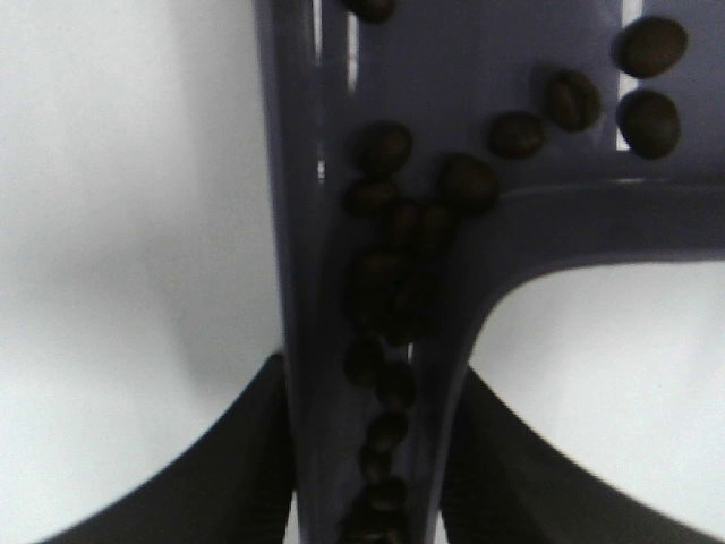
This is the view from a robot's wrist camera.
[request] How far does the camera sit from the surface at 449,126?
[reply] The surface at 449,126 sits about 0.093 metres away.
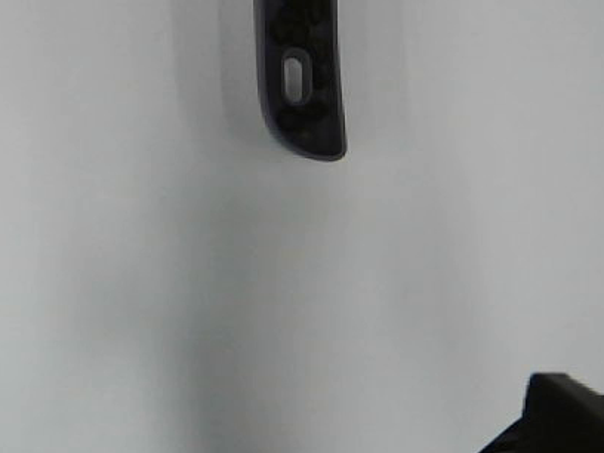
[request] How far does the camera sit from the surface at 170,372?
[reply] The surface at 170,372 sits about 0.271 metres away.
